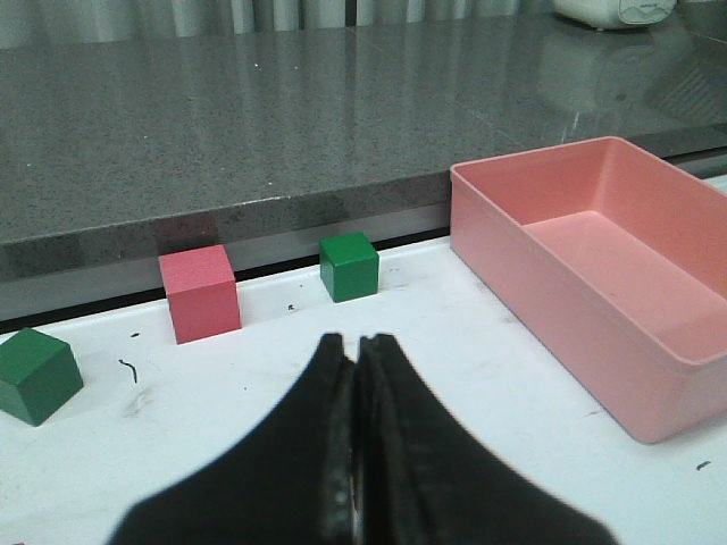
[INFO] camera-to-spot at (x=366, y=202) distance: 59.6 cm
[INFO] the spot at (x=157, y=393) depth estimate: 46.8 cm
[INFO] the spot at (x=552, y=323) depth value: 49.4 cm
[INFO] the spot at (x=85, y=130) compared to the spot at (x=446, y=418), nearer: the spot at (x=446, y=418)
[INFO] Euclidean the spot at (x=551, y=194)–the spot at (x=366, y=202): 24.1 cm
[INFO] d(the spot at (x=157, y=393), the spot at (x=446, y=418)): 43.7 cm
